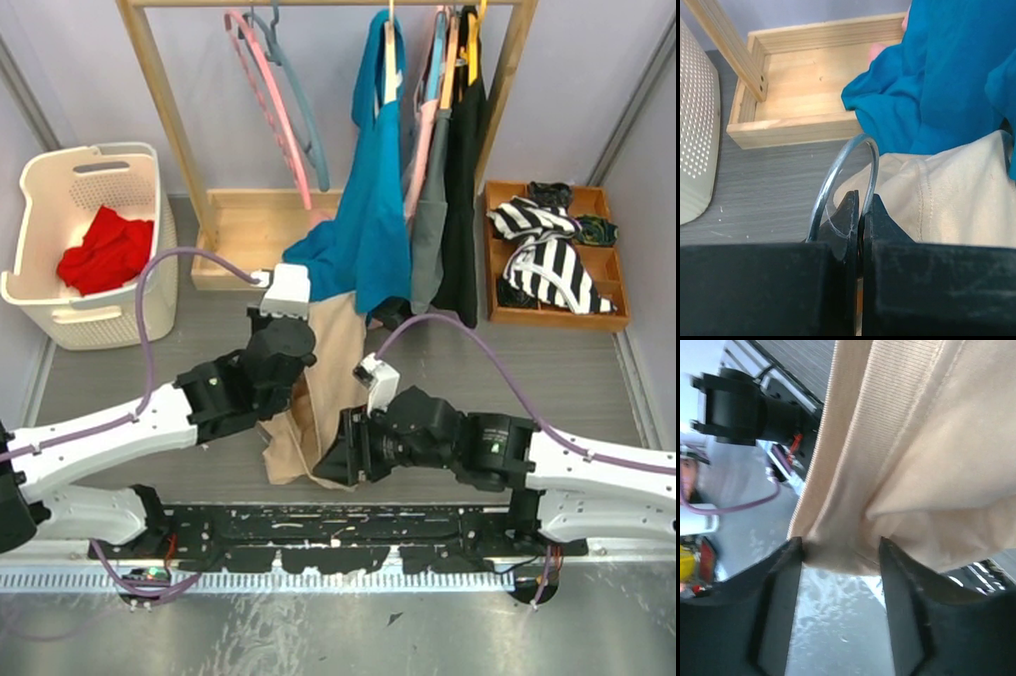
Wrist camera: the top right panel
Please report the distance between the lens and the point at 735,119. Roughly 44.5 cm.
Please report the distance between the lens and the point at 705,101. Roughly 46.4 cm.
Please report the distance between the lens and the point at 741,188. Roughly 44.6 cm.
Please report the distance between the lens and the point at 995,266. Roughly 3.3 cm.
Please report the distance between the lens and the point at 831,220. Roughly 10.5 cm.
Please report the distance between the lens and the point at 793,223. Roughly 40.5 cm.
